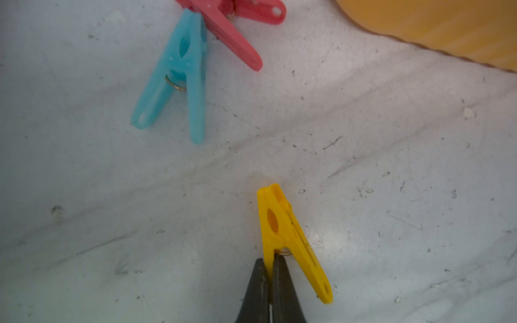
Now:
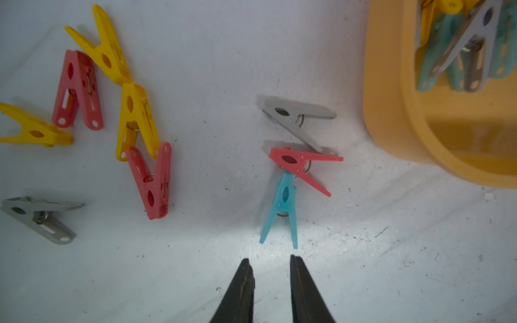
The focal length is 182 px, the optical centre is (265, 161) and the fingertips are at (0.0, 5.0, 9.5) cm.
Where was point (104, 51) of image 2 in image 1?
out of view
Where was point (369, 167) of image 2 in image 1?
[323, 45]
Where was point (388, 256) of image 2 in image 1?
[339, 180]
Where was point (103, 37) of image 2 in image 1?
out of view
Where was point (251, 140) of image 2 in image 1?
out of view
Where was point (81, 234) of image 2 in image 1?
out of view
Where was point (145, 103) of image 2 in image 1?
out of view
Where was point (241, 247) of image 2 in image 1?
[108, 140]
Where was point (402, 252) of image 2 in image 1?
[358, 175]
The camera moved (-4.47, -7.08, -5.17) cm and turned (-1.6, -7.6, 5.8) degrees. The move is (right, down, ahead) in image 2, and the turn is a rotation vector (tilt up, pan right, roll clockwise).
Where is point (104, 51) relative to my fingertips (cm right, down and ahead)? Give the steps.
In image 1: out of view, so can't triangulate
Estimated depth ≈ 13.2 cm
Right of the camera ≈ -11.7 cm
Down from the camera ≈ -7.6 cm
From the fingertips = (right, down, depth) − fingertips = (-11.7, -7.6, 13.2) − (0.0, 5.0, 9.5) = (-11.7, -12.6, 3.7) cm
Between the fingers? no
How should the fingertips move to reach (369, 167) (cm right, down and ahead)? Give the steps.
In image 1: (323, 45)
Lens distortion: small
With the camera's turn undone = (323, 45) rotated by (1.6, 7.6, -5.8) degrees = (339, 25)
Disparity in y = 25 − 167 = -142 px
Pixels from centre = 25 − 161 = -136 px
Depth = (focal length × move down − pixels from centre × move ahead) / disparity = (182 × (-7.08) − (-136) × (-5.17)) / (-142) = (-1288.56 − 703.12) / (-142) = -1991.68 / (-142) = 14.0 cm
Right of the camera = (x − centre x) × depth / focal length = (369 − 265) × 14.0 / 182 = 8.0 cm
Down from the camera = (y − centre y) × depth / focal length = (167 − 161) × 14.0 / 182 = 0.5 cm
From the fingertips = (right, down, depth) − fingertips = (8.0, 0.5, 14.0) − (0.0, 5.0, 9.5) = (8.0, -4.5, 4.5) cm
Between the fingers? no
